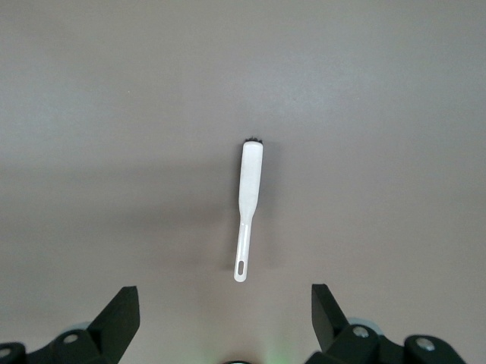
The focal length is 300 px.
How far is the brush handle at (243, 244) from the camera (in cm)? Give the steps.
Actual size ~ 11.8 cm
Edges: (239, 281), (246, 223)
Size in the image = sqrt((246 - 239)**2 + (281 - 223)**2) = 58 px
Distance = focal length * actual size / size in the image = 300 * 11.8 / 58 = 61.0 cm
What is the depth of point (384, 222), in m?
0.64
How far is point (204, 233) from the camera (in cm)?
65.4
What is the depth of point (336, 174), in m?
0.61
